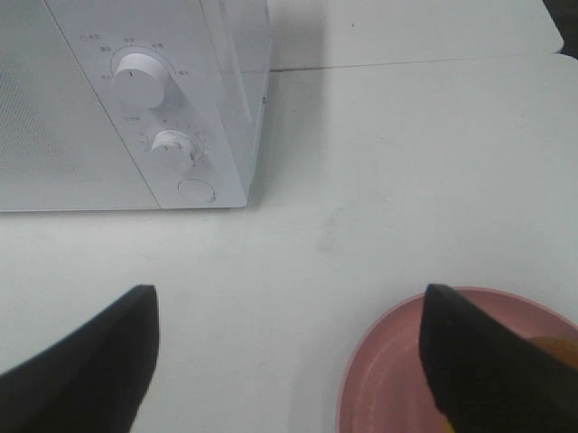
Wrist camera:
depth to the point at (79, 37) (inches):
12.4
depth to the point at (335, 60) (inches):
25.2
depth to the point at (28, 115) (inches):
14.9
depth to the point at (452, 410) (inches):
4.0
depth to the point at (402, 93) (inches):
22.9
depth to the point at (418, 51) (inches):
24.9
